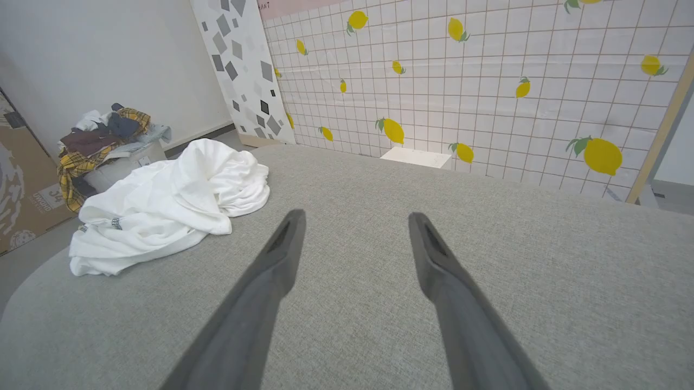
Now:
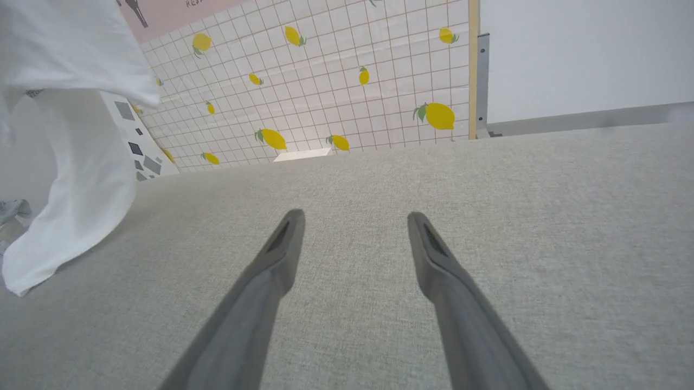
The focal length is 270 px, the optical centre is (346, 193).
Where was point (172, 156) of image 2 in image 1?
[293, 122]
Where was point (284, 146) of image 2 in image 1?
[401, 141]
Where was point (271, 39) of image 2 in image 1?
[431, 29]
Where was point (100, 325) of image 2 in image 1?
hidden
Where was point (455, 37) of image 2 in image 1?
[663, 69]
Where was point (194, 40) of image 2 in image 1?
[351, 17]
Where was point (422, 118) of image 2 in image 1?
[577, 152]
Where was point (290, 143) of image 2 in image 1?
[409, 139]
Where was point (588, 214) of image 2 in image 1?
out of view
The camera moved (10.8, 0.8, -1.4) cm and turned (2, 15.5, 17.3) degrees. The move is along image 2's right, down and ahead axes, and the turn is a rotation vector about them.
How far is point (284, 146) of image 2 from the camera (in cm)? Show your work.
Match in image 1: (401, 141)
Lens distortion: small
Corrected for the turn = (401, 141) rotated by (-2, -15.5, -17.3) degrees = (312, 148)
Disparity in x = 312 - 284 = 28 px
Pixels from centre = 312 - 346 = -34 px
Depth = (focal length · move right - pixels from centre · move ahead) / disparity = (270 · 10.8 - (-34) · (-1.4)) / 28 = (2916 - 47.6) / 28 = 2868.4 / 28 = 102.4 cm
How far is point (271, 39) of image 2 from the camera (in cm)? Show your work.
Match in image 1: (431, 29)
Lens distortion: small
Corrected for the turn = (431, 29) rotated by (-2, -15.5, -17.3) degrees = (307, 39)
Disparity in x = 307 - 271 = 36 px
Pixels from centre = 307 - 346 = -39 px
Depth = (focal length · move right - pixels from centre · move ahead) / disparity = (270 · 10.8 - (-39) · (-1.4)) / 36 = (2916 - 54.6) / 36 = 2861.4 / 36 = 79.5 cm
